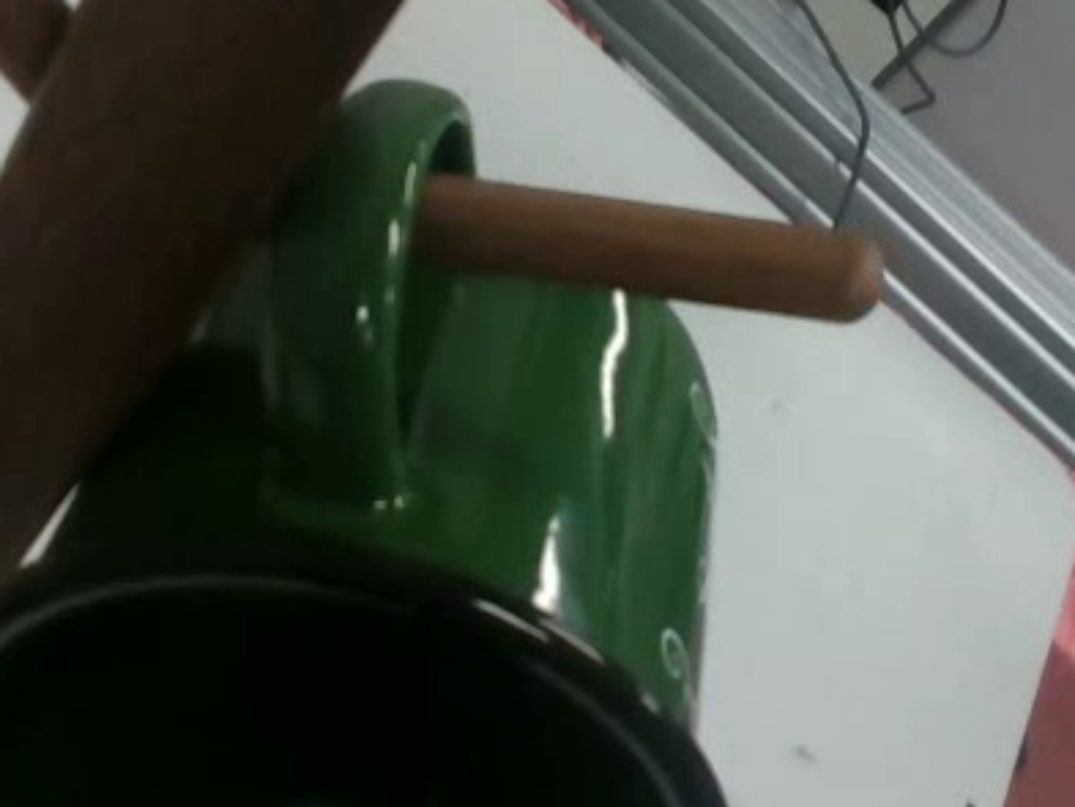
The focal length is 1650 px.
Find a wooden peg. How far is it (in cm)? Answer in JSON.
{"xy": [638, 250], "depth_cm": 16.0}
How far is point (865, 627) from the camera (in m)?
0.591
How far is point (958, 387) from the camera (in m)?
0.708
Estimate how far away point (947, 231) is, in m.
0.909
